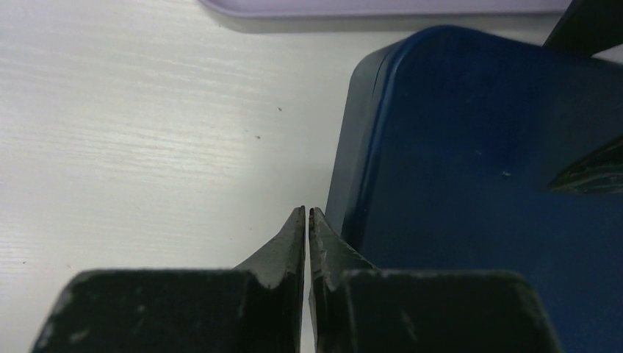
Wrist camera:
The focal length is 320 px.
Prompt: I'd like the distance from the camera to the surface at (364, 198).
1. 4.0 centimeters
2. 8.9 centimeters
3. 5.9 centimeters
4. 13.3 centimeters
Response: 4.

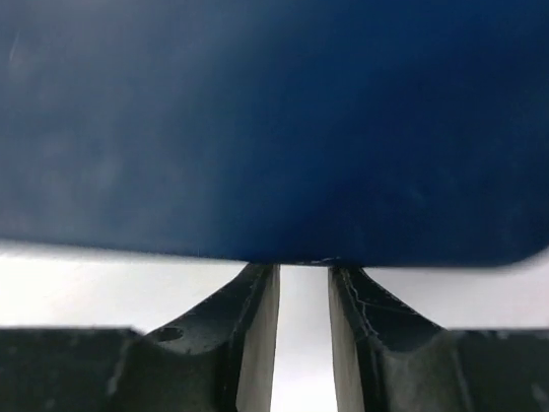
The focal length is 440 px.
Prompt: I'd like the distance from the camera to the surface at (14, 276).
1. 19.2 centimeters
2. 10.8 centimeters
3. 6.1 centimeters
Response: 1.

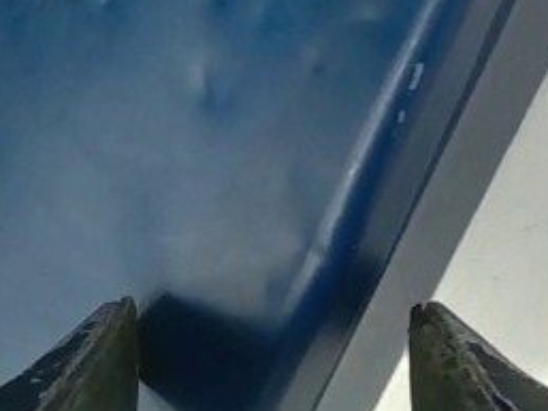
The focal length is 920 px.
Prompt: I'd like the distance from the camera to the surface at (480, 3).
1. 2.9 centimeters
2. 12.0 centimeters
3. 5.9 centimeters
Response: 2.

